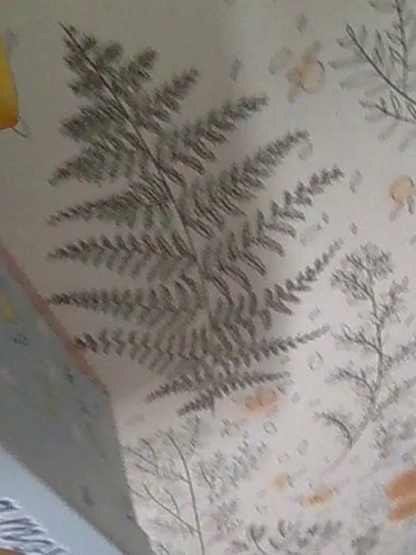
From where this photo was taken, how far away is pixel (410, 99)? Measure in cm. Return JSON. {"value_cm": 17.8}
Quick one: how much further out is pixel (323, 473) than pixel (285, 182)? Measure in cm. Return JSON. {"value_cm": 13.5}
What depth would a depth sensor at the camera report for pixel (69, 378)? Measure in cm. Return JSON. {"value_cm": 18.5}
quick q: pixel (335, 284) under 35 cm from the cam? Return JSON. {"value": true}
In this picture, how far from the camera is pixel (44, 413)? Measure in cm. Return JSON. {"value_cm": 14.6}
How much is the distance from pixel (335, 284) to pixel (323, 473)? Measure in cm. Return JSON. {"value_cm": 14.5}
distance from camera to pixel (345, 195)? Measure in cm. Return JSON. {"value_cm": 19.5}
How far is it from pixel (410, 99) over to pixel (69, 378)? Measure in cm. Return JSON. {"value_cm": 13.3}
